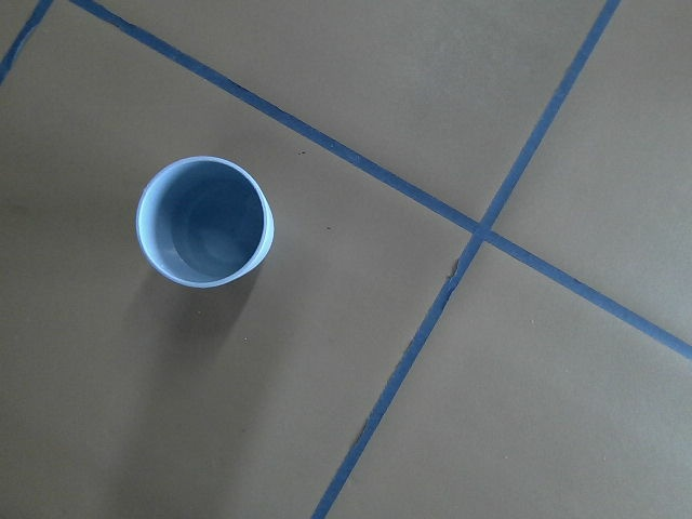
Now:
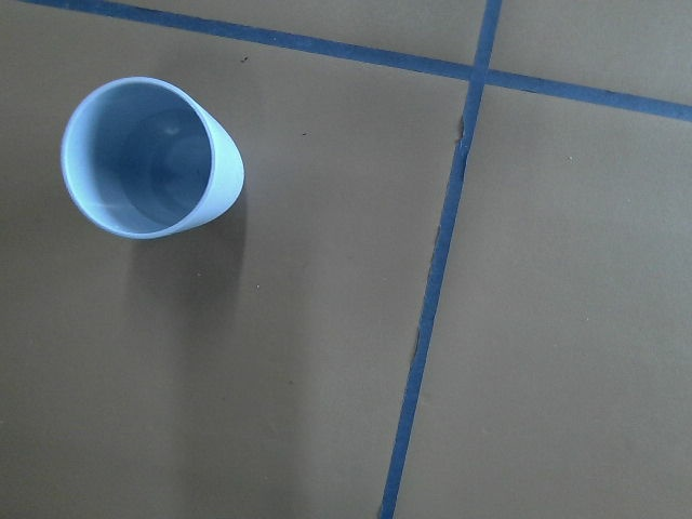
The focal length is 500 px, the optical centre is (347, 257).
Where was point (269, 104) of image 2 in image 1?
[309, 195]
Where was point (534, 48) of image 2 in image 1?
[530, 226]
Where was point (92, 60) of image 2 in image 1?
[177, 107]
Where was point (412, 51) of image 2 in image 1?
[436, 195]
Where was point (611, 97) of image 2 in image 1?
[577, 285]
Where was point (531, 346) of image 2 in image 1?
[454, 465]
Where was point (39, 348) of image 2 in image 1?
[33, 328]
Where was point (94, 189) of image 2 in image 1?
[152, 227]
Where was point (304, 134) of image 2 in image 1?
[328, 228]
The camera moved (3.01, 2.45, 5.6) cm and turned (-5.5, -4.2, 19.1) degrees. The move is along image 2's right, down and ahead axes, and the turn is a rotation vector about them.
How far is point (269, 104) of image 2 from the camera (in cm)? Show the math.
Match in image 1: (309, 195)
Lens distortion: small
Without the rotation = (309, 195) rotated by (5.5, 4.2, -19.1) degrees = (318, 157)
Shift in y = 157 - 104 = 53 px
Pixels from centre = 157 - 257 = -100 px
Depth = (focal length * move down - pixels from centre * move ahead) / shift = (500 * 2.45 - (-100) * 5.6) / 53 = (1225 - (-560)) / 53 = 1785 / 53 = 33.7 cm
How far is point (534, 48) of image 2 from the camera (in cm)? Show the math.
Match in image 1: (530, 226)
Lens distortion: small
Without the rotation = (530, 226) rotated by (5.5, 4.2, -19.1) degrees = (546, 109)
Shift in y = 109 - 48 = 61 px
Pixels from centre = 109 - 257 = -148 px
Depth = (focal length * move down - pixels from centre * move ahead) / shift = (500 * 2.45 - (-148) * 5.6) / 61 = (1225 - (-828.8)) / 61 = 2053.8 / 61 = 33.7 cm
